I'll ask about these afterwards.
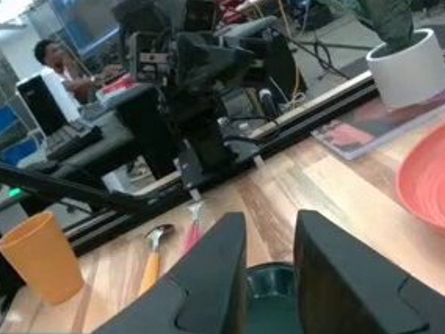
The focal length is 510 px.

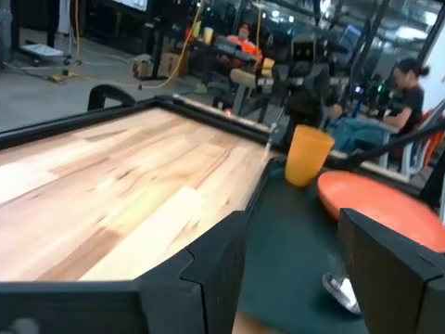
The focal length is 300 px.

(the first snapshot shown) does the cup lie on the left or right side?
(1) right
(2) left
2
